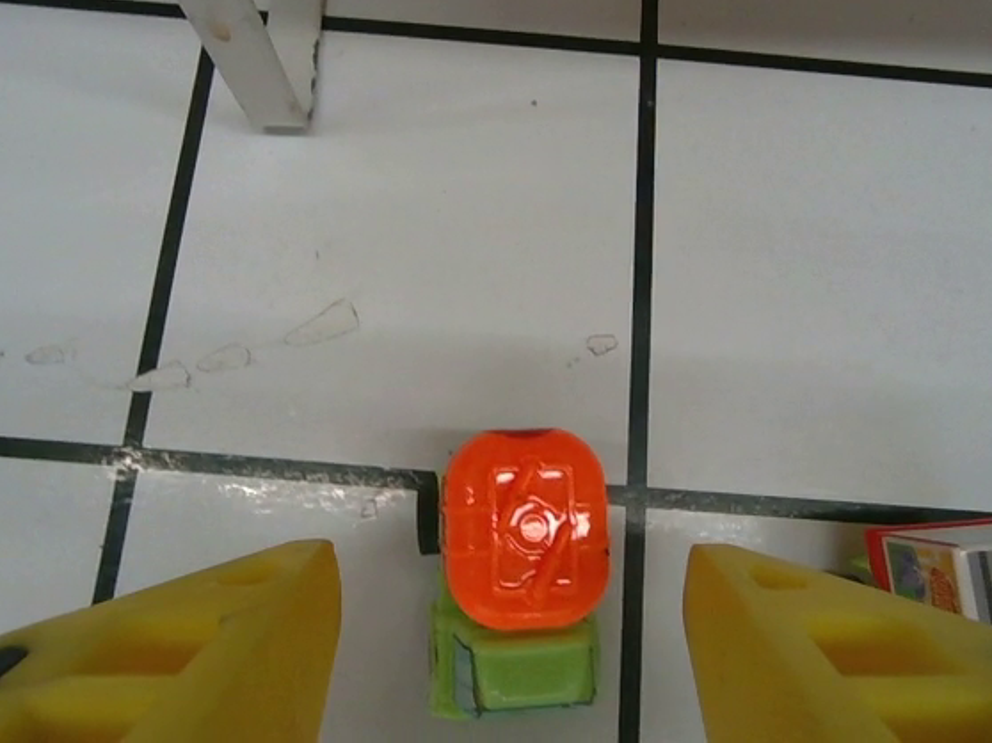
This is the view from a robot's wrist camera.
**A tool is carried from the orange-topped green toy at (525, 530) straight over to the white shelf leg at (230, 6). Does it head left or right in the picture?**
left

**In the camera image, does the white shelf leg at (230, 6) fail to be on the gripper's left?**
no

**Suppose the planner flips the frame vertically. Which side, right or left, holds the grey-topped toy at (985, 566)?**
right

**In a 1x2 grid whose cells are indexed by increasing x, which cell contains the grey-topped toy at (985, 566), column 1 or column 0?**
column 1

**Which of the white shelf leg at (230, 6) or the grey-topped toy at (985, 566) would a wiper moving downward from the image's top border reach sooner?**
the white shelf leg

